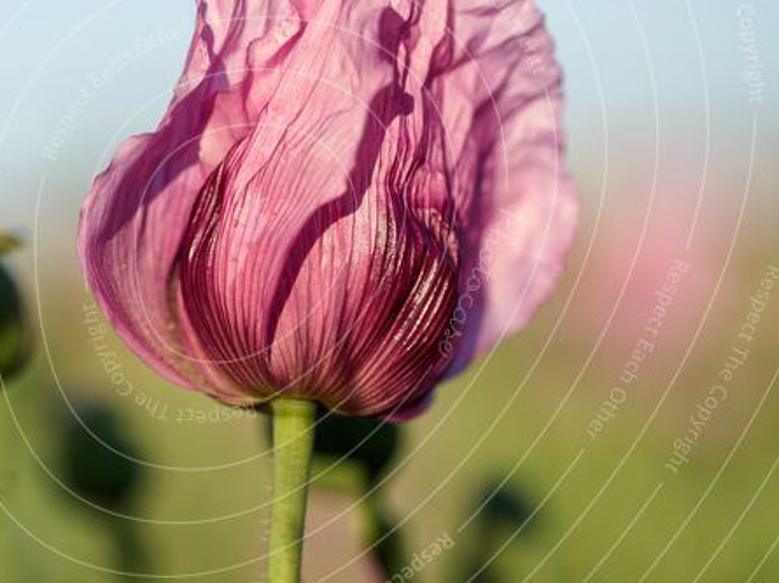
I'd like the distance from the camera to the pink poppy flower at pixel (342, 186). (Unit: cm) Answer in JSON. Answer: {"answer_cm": 41.1}
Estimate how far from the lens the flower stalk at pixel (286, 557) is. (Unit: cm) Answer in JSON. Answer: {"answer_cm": 42.9}
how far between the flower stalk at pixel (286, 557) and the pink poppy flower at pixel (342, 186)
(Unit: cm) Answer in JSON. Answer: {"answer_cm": 6.7}
